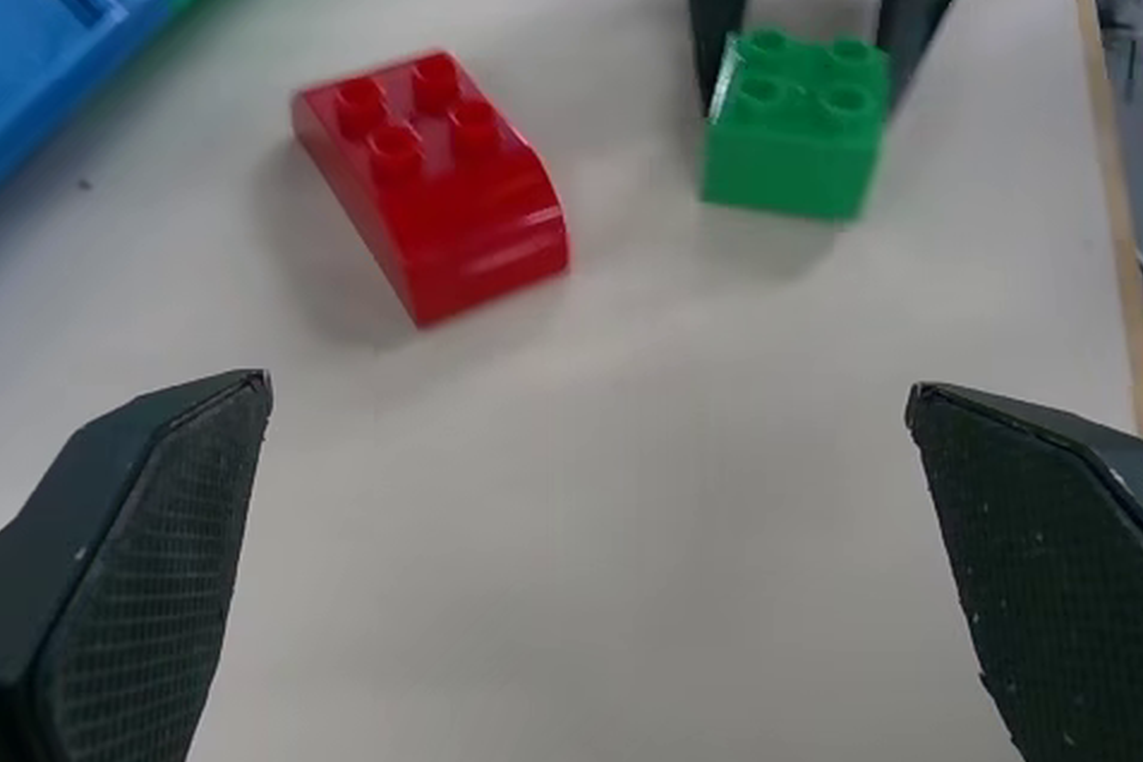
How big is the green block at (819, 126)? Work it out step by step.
Physical span ≈ 3.3 cm
Edge pixels: (709, 110), (880, 135)
Span in the image = √((880 - 709)² + (135 - 110)²) = 173 px
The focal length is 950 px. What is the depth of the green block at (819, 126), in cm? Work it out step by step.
Distance from the camera = focal length · physical span / span in the image = 950 · 3.3 / 173 = 18.1 cm
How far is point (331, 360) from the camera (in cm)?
17.0
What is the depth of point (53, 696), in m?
0.057
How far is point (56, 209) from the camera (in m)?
0.194
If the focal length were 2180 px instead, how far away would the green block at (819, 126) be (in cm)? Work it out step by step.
Distance from the camera = focal length · physical span / span in the image = 2180 · 3.3 / 173 = 41.6 cm
